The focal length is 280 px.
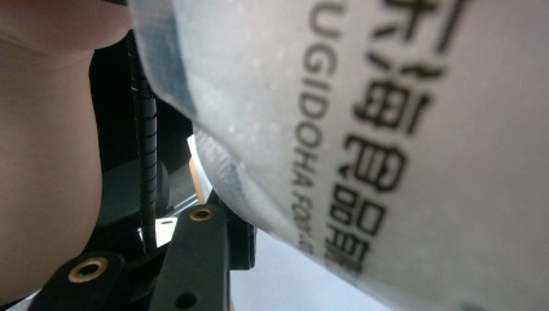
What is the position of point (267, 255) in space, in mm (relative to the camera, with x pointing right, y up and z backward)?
(-6, -87, -244)

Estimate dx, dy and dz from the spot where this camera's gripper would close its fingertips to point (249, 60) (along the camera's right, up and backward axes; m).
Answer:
(-0.013, 0.024, 0.061)

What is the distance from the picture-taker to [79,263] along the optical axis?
70 mm

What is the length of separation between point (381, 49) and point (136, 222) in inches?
10.83

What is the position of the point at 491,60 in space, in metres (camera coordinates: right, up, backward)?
(0.026, 0.011, -0.034)

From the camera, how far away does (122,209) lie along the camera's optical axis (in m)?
0.26

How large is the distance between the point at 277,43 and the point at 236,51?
0.039 ft

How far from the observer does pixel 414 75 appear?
0.04 meters

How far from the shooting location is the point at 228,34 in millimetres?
54

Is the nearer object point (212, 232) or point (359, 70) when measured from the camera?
point (359, 70)

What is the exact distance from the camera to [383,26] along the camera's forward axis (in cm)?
4.0

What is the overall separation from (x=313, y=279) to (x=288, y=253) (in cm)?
3.1

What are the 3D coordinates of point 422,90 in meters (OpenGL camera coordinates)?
(0.020, 0.009, -0.037)

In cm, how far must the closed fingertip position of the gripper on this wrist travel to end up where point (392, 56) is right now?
7.7

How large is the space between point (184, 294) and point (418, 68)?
0.06m

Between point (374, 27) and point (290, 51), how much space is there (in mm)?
13

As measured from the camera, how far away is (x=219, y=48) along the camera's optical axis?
54 millimetres

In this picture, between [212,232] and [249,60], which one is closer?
[249,60]

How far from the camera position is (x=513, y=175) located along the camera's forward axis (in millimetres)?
35

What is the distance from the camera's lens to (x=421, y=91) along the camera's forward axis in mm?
37

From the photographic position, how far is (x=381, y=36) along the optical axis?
0.131ft

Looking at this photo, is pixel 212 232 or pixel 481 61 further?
pixel 212 232

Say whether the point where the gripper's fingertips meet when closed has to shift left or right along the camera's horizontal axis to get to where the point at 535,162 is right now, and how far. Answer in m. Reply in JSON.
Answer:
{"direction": "right", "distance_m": 0.022}
